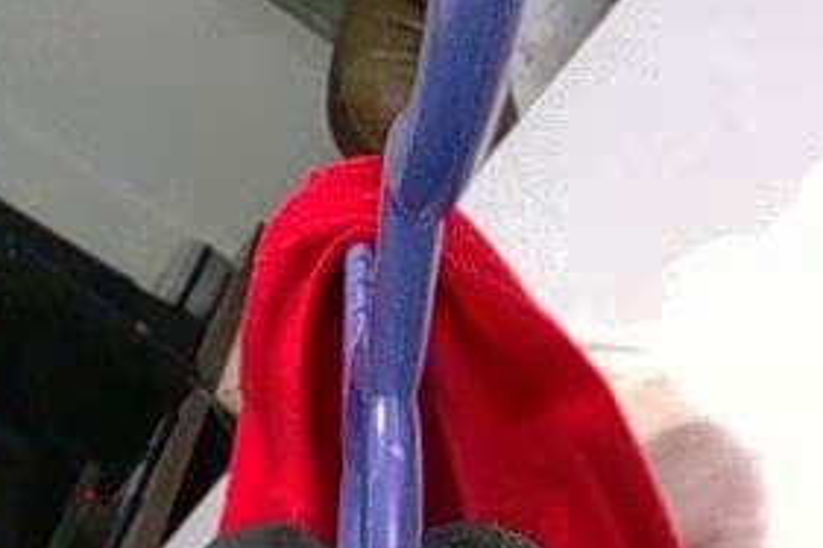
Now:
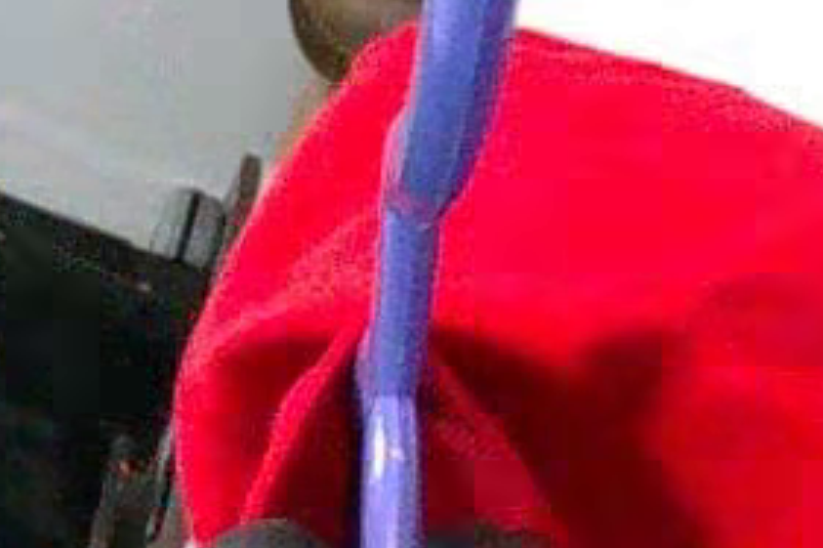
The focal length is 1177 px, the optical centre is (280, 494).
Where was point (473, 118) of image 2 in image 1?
on the gripper
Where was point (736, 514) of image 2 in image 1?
out of view
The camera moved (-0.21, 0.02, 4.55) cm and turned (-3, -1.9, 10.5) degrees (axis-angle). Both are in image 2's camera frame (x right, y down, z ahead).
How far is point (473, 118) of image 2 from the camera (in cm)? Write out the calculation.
Match in image 1: it moves with the camera, so can't triangulate
Estimated depth ≈ 7.2 cm
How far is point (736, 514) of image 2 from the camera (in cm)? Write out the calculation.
Match in image 1: out of view, so can't triangulate
Estimated depth ≈ 11.9 cm
